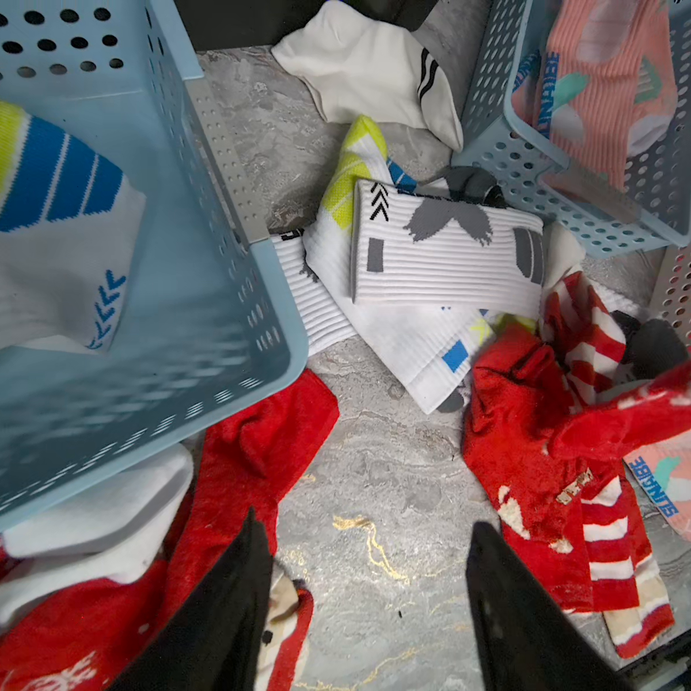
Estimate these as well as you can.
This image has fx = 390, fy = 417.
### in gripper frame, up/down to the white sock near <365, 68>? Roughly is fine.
up 5 inches

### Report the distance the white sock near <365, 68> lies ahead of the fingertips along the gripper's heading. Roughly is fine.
roughly 12 inches

